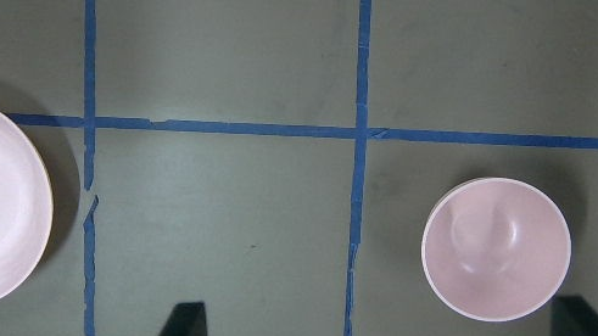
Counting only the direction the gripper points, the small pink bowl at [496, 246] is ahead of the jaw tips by 34 centimeters.
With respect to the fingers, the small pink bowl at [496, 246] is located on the right.
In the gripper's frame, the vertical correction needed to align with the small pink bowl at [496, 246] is 10 centimeters down.
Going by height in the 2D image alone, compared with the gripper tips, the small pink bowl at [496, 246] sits higher.
